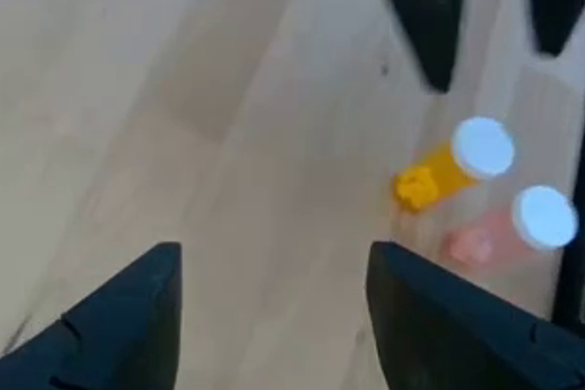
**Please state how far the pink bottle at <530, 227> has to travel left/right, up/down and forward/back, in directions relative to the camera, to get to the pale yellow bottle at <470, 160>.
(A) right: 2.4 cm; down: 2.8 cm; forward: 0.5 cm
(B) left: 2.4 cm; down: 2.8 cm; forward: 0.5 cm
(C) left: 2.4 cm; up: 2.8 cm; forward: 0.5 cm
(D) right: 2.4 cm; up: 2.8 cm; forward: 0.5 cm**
(C)

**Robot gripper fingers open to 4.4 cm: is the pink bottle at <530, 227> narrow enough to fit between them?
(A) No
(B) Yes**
(B)

